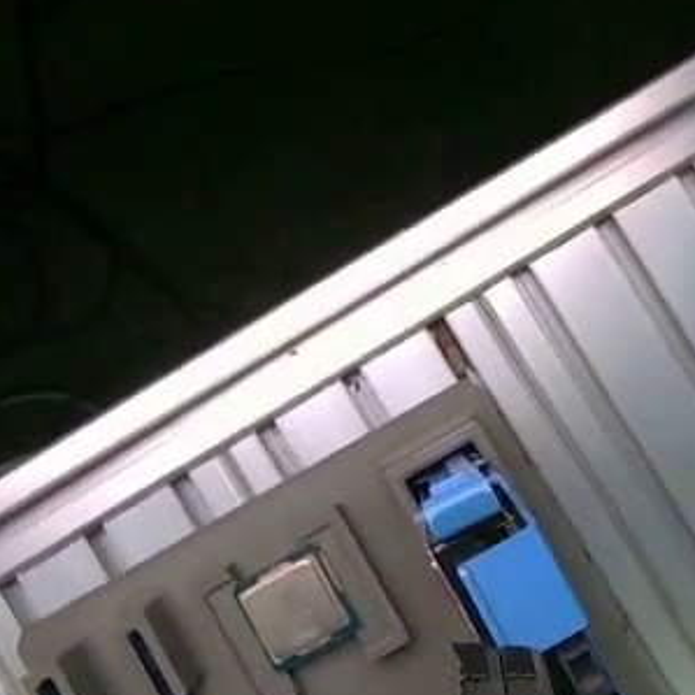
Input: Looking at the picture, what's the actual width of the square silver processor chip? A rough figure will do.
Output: Around 0.03 meters
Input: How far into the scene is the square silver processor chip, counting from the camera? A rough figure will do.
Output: Around 0.34 meters
